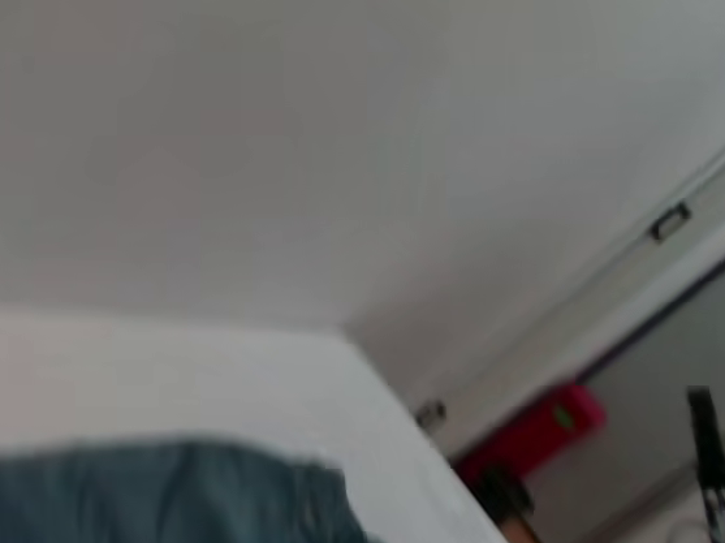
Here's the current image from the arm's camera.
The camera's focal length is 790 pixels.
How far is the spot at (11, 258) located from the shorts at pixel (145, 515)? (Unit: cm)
around 18.2 cm

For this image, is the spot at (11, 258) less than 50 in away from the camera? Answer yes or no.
yes

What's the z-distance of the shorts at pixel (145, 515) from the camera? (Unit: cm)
around 46.6 cm

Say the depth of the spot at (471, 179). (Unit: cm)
around 80.8 cm

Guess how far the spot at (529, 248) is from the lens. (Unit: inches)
around 41.8 in

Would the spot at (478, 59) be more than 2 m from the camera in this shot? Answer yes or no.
no

